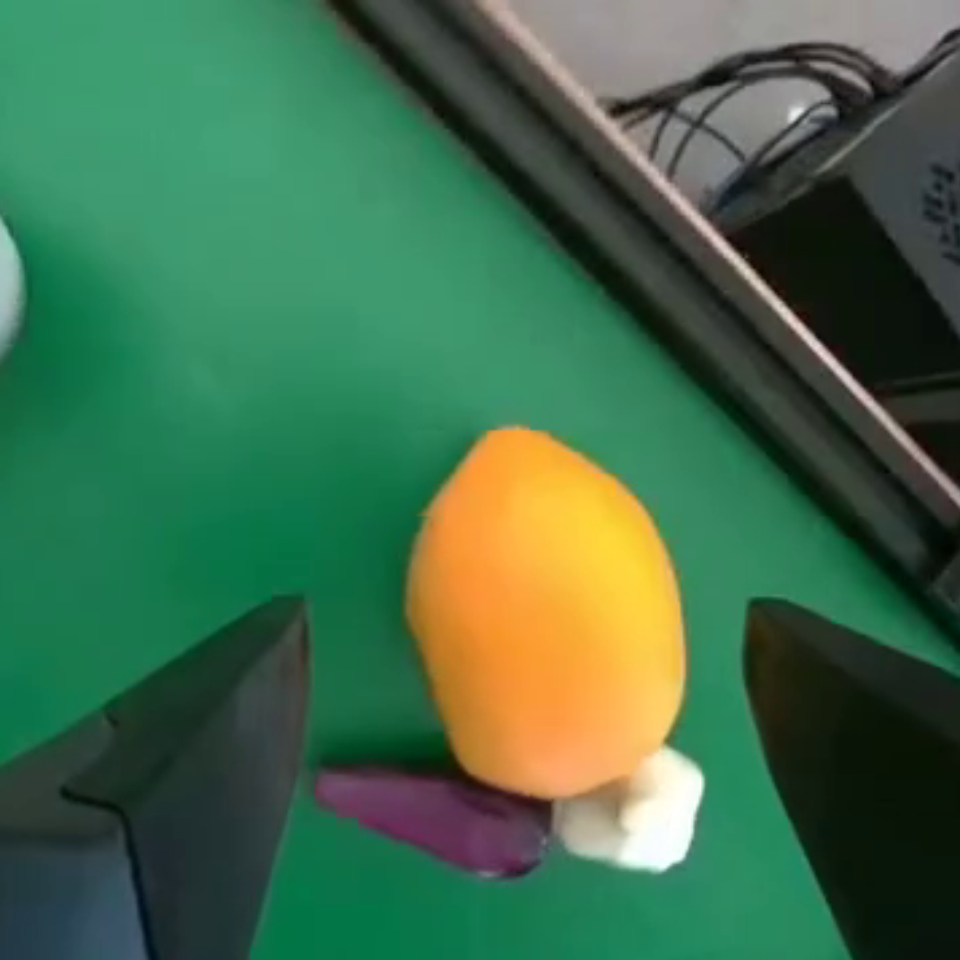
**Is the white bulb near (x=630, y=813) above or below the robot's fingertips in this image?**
The white bulb near (x=630, y=813) appears below the robot's fingertips in the image.

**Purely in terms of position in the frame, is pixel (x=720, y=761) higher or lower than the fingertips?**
Pixel (x=720, y=761) is lower in the frame.

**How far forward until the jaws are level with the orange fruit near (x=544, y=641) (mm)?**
43 millimeters ahead.

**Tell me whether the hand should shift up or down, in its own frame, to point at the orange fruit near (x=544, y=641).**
Move down.

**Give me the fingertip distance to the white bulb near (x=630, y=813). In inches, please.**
My estimate: 3.5 inches.

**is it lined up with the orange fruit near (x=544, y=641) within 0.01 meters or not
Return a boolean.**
false

